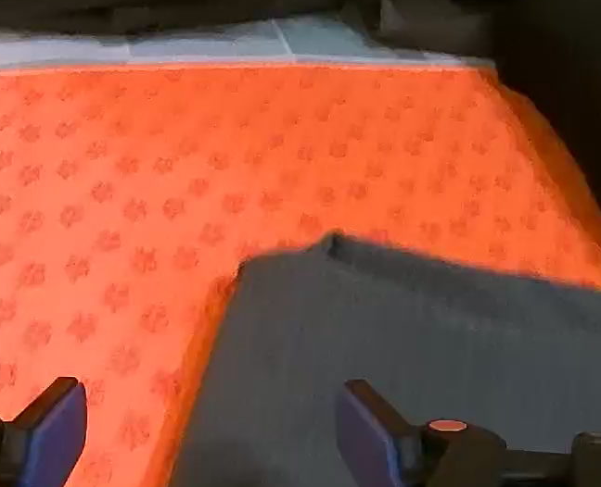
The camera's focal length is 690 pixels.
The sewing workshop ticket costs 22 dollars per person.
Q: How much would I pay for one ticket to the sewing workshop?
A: One ticket costs 22 dollars.
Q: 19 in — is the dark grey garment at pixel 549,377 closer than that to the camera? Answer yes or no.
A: Yes
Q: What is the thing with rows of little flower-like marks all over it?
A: It is a bright orange piece of fabric spread out flat.
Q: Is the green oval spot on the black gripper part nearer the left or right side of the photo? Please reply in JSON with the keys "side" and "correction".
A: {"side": "right", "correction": "The oval spot is reddish-orange, not green."}
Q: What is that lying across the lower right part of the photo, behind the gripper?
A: a dark grey cloth
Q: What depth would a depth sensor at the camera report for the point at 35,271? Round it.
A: Around 10 in
